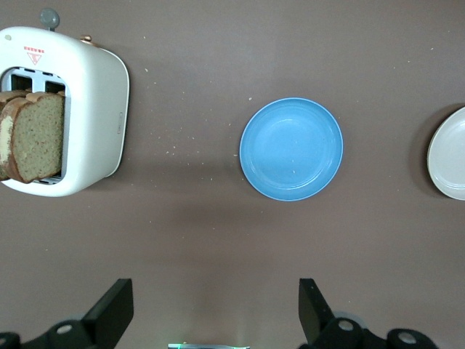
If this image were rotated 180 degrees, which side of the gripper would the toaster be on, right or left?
right

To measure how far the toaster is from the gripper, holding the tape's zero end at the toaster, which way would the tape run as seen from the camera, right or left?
right

